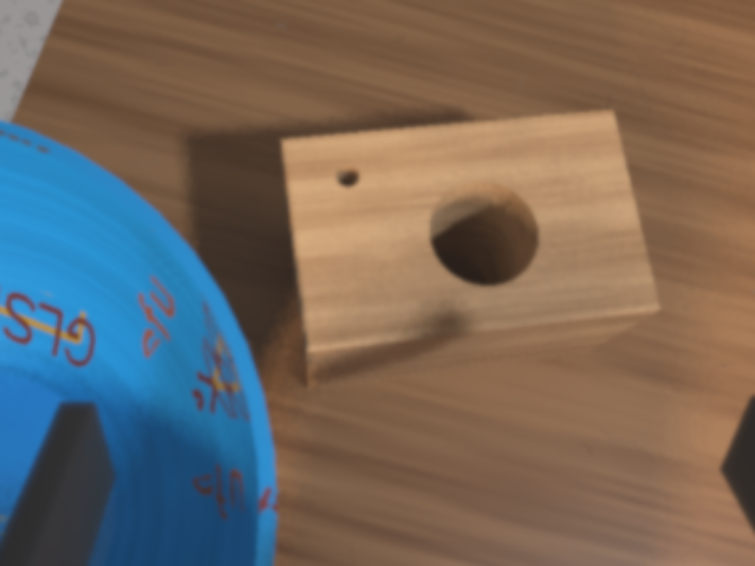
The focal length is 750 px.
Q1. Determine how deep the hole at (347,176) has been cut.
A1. roughly 0.7 centimetres

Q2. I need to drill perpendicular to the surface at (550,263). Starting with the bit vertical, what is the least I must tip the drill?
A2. roughly 0°

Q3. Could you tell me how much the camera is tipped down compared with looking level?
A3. roughly 72°

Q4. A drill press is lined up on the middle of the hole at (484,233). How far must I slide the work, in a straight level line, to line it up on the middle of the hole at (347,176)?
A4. roughly 2.8 centimetres

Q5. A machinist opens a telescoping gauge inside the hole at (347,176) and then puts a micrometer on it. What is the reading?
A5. roughly 0.5 centimetres

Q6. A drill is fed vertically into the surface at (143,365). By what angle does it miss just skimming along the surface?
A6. roughly 43°

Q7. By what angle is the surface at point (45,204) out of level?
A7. roughly 66°

